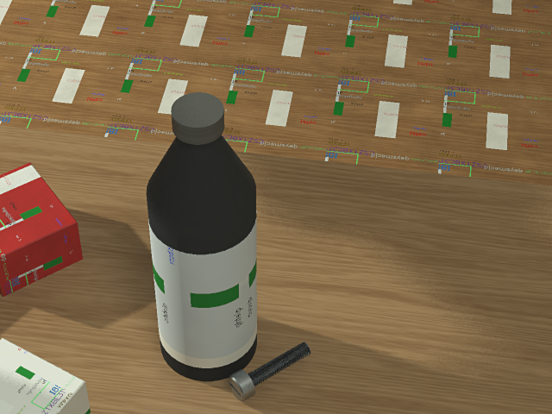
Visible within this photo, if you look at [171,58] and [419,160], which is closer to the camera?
[419,160]

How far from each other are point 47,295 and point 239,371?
6.28 inches

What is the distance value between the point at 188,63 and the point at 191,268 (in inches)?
53.06

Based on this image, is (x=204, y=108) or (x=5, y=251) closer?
(x=204, y=108)

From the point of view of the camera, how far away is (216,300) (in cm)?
78.3

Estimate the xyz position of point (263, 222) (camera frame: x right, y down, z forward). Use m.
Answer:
(-0.009, 0.012, 0.943)

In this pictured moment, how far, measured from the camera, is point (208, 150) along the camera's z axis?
0.718 m

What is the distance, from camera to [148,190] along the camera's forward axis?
0.752 metres

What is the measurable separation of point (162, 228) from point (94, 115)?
1268mm

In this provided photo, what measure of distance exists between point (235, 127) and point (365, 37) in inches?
12.29

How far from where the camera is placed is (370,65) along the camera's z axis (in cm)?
207.7

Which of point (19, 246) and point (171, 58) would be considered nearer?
point (19, 246)

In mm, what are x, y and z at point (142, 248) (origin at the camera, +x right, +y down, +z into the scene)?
(-98, 31, 924)

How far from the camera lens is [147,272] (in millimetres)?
908

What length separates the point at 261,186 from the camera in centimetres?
97.0

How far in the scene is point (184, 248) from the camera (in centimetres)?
74.9

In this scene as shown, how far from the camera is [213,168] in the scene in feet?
2.374
